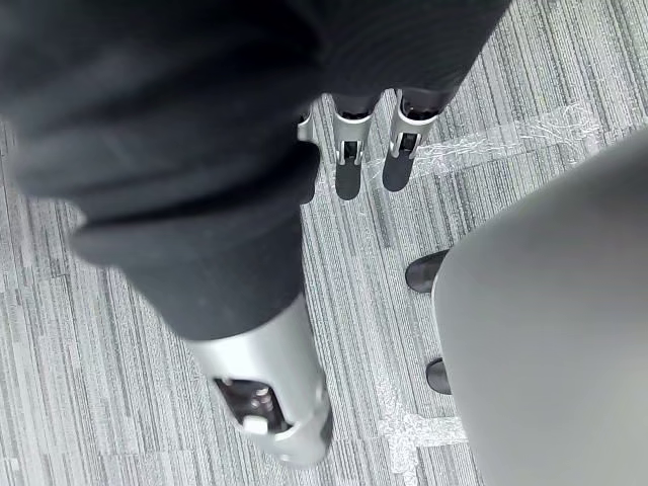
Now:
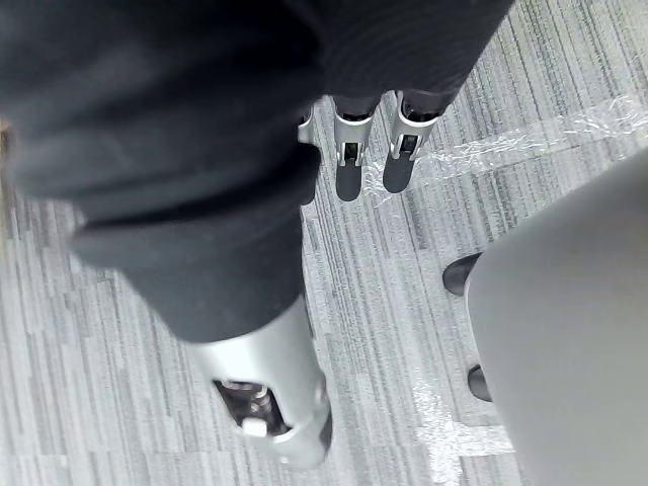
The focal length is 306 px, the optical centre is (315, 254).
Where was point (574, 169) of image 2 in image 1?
[528, 172]
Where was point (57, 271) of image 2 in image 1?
[8, 266]
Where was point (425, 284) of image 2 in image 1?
[389, 281]
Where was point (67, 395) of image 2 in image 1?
[19, 395]
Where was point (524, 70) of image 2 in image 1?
[486, 75]
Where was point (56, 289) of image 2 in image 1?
[6, 284]
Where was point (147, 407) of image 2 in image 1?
[105, 407]
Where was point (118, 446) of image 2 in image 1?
[75, 447]
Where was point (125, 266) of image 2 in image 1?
on the gripper
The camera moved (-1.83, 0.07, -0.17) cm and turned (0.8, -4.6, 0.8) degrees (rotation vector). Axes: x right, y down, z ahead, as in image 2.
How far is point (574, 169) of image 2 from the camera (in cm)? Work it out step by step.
In image 1: (528, 172)
Lens distortion: small
With the camera's turn undone = (528, 172) rotated by (-0.8, 4.6, -0.8) degrees = (565, 168)
Shift in x = 565 − 574 = -9 px, too small to triangulate
Depth by eye ≈ 49.4 cm
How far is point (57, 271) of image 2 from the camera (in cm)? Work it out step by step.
In image 1: (8, 266)
Lens distortion: small
With the camera's turn undone = (8, 266) rotated by (-0.8, 4.6, -0.8) degrees = (54, 273)
Shift in x = 54 − 57 = -3 px, too small to triangulate
Depth by eye ≈ 93.5 cm
